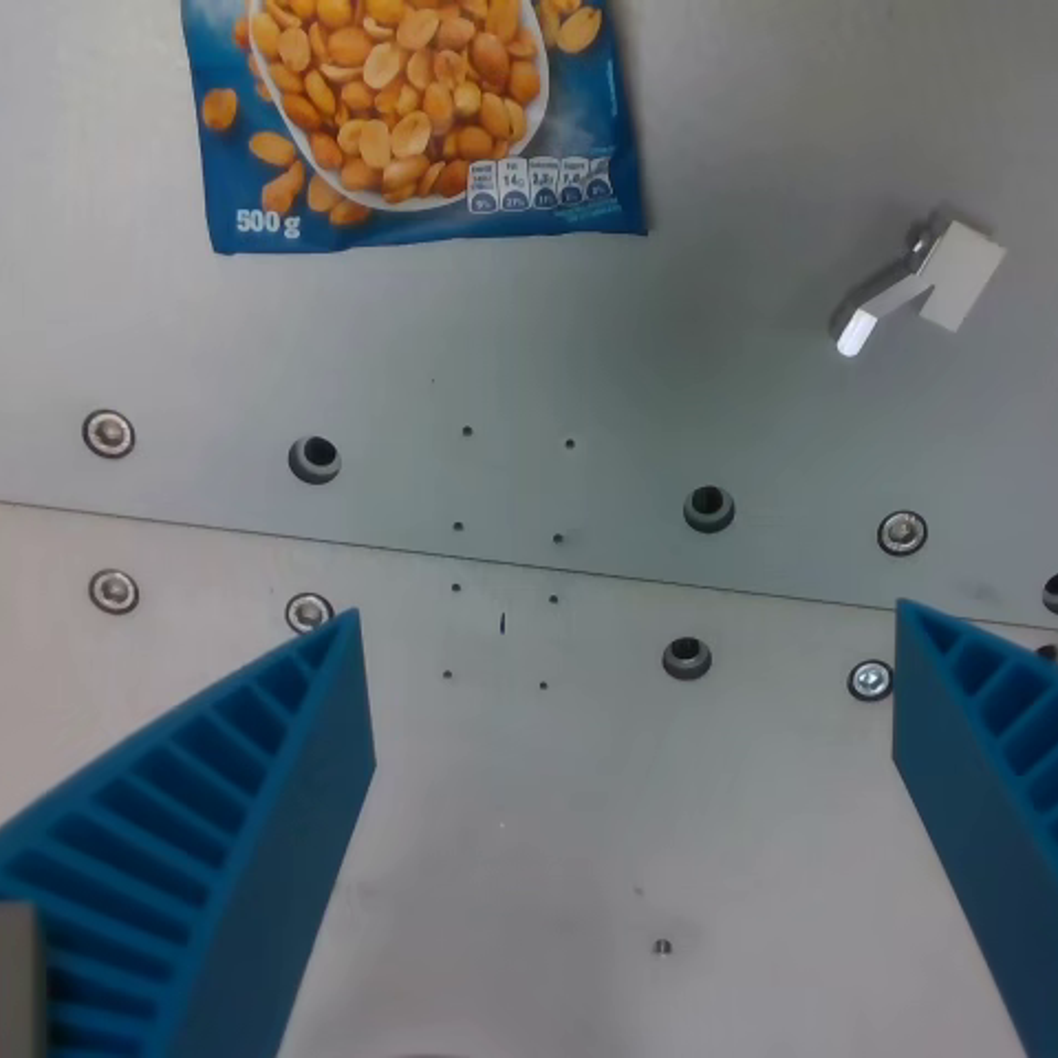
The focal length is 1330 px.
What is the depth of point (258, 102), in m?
0.339
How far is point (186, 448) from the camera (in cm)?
38.0
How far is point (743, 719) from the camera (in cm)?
42.0
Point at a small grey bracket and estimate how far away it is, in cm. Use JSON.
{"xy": [951, 263], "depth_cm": 35.1}
